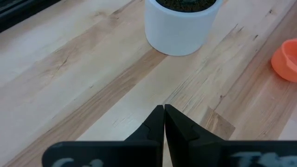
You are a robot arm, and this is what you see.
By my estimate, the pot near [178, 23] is 6.9 inches from the camera.
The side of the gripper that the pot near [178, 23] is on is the right.
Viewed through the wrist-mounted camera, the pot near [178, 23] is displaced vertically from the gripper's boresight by 2.5 inches up.
